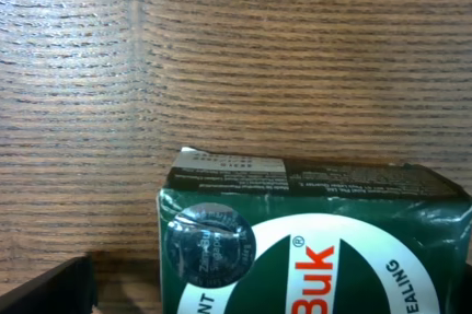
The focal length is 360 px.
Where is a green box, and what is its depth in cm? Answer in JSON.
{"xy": [314, 247], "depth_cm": 7.3}
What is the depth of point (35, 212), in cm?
9.7
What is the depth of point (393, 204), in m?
0.073
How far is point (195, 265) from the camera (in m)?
0.073
